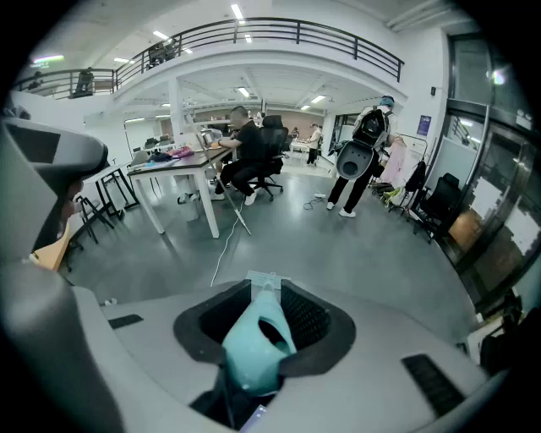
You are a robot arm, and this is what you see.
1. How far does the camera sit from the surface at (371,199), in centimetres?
233.3 cm
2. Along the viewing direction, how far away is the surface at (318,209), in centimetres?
180.5 cm
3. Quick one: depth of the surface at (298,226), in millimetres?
1490 mm
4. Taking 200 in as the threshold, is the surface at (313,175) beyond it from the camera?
nope
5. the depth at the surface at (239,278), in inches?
37.3 in
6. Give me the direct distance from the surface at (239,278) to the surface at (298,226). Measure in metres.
0.881 m
